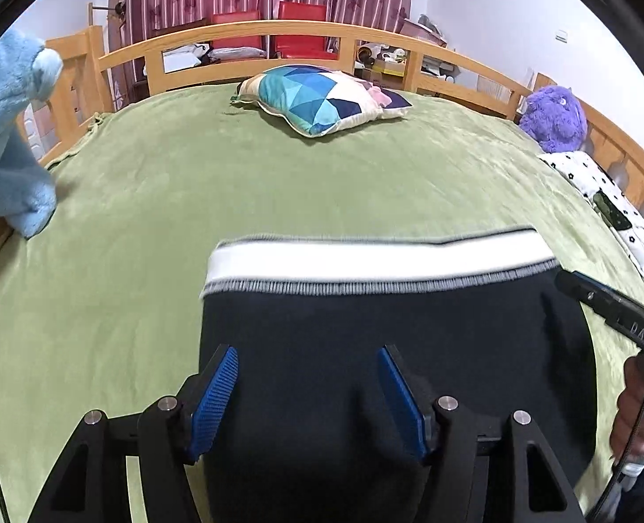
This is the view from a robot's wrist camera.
Tell me the distance from the viewpoint to the patterned pillow at (325,99). (in centimetres) Just the number.
46.2
Tell me how far into the scene the green bed blanket at (135,238) sits, measured from the camera. (in centimetres) Just the number.
27.3
What's the range from the camera to the point at (120,348) in centimetres? Just the number.
18.2
Tell me the depth offset from the point at (496,427) to the point at (504,187). (in centimetres) Just the number.
41.4
please estimate depth for the point at (417,391)
(in centimetres) Just the number.
8.1
